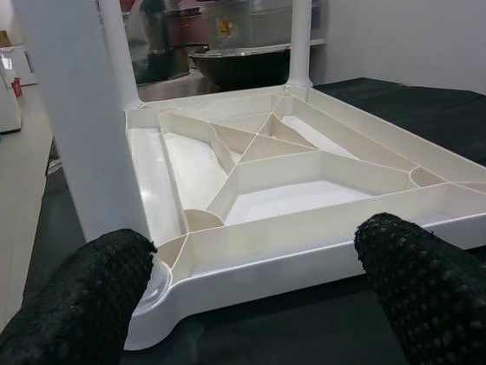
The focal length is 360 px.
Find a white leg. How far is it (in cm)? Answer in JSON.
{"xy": [62, 30], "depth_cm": 14.3}
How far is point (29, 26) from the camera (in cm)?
14.0
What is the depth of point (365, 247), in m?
0.10
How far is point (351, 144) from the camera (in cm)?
45.6
